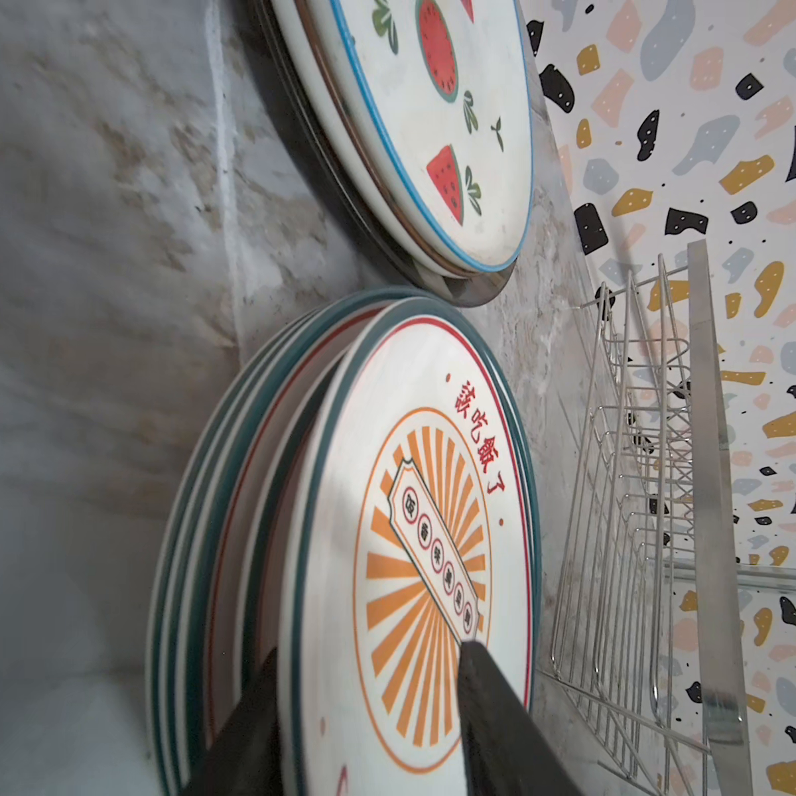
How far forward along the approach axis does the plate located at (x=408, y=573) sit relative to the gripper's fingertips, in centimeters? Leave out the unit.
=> 4.2
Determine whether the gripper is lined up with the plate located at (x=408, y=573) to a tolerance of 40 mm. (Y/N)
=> Y
